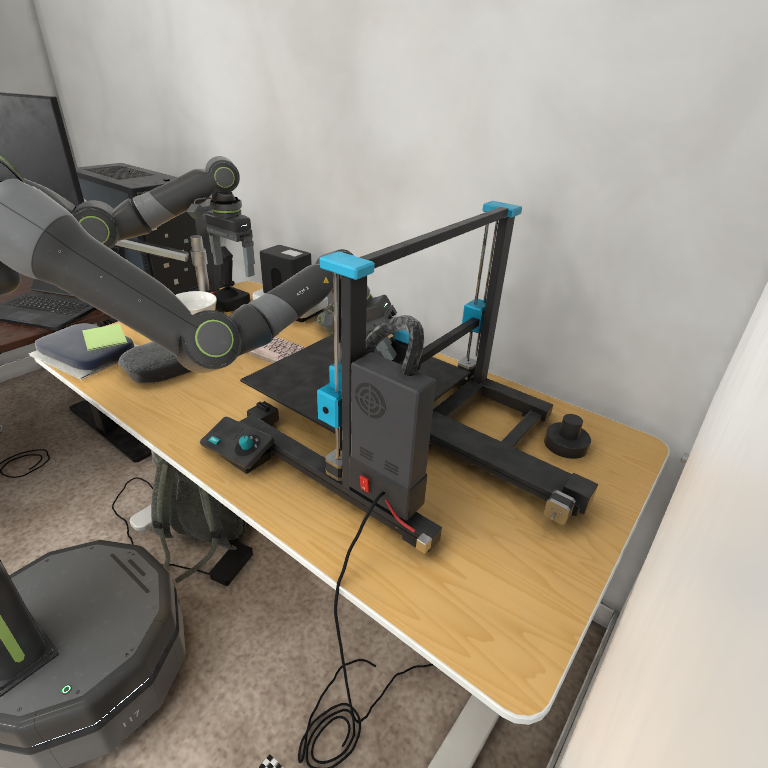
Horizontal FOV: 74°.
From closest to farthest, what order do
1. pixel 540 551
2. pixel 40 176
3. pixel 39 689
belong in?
pixel 540 551 → pixel 39 689 → pixel 40 176

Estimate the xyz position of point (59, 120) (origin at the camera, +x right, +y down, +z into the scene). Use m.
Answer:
(-0.910, -0.739, 1.416)

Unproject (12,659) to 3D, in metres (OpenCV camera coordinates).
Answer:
(-0.837, 0.621, 1.138)

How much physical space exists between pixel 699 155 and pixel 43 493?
2391 mm

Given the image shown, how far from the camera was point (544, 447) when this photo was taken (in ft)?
3.847

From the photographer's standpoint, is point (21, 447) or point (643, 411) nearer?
point (643, 411)

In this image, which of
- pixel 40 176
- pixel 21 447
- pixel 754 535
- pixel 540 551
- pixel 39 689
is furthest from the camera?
pixel 21 447

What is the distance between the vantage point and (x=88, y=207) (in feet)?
3.386

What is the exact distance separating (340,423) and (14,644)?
0.935 meters

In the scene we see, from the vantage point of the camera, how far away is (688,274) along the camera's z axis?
42.72 inches

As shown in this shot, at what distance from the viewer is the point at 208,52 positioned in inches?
66.82

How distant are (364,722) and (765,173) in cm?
156.6

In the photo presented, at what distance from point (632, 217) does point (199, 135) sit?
1.575m

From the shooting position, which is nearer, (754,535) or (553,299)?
(754,535)

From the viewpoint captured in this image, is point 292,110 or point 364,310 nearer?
point 364,310

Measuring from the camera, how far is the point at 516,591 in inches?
33.31

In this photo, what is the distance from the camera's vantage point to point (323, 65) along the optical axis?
144.0 cm

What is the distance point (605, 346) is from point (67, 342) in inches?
57.12

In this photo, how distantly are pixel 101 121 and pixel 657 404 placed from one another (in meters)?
2.527

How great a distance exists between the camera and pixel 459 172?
1.315m

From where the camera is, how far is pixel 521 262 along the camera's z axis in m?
1.309

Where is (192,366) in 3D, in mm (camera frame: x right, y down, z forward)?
(-305, -28, 805)

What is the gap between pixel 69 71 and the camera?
2276 millimetres
